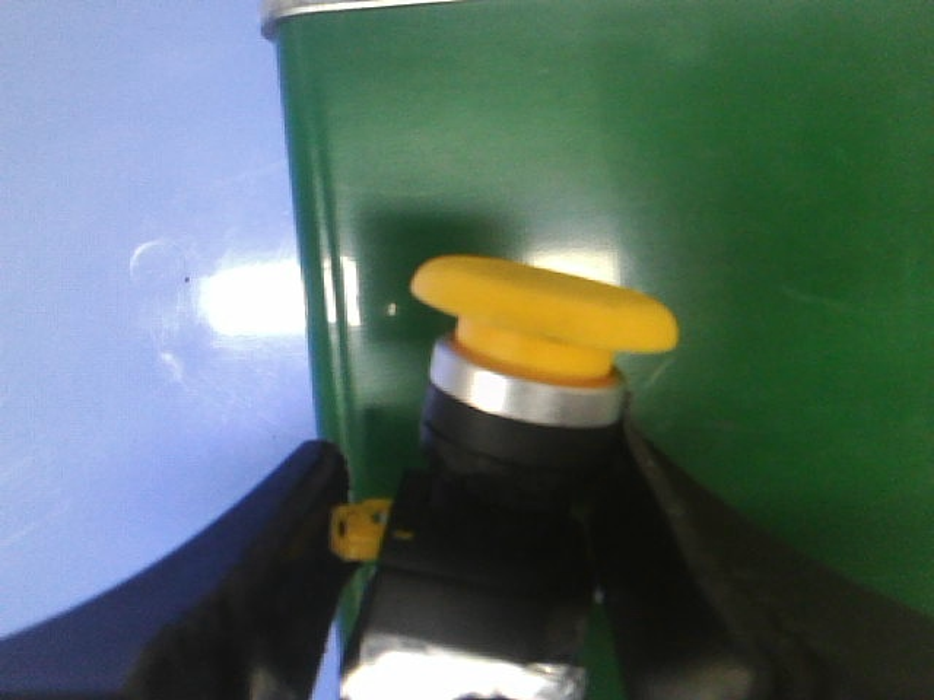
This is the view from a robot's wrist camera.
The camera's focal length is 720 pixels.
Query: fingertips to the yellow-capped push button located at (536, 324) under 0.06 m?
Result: yes
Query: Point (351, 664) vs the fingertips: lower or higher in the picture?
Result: lower
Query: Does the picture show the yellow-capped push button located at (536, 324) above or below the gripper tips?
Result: above
